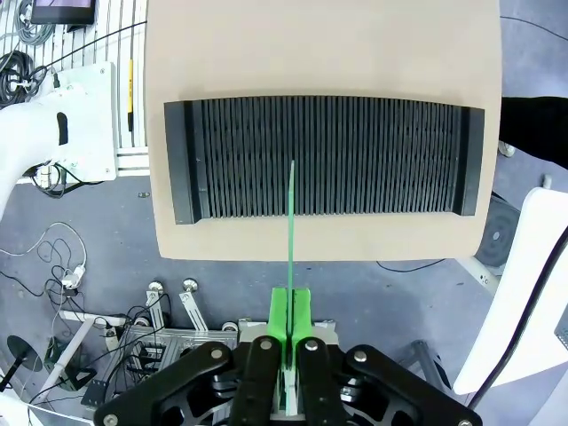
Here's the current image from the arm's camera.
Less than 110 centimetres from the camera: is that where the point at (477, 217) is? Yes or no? yes
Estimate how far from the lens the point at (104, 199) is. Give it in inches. 53.9 inches
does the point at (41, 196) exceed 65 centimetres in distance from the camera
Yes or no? yes
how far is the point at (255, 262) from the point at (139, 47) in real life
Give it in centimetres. 114.4 centimetres
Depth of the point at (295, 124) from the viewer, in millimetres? 434 millimetres
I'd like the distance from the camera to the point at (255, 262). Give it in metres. 1.512 metres
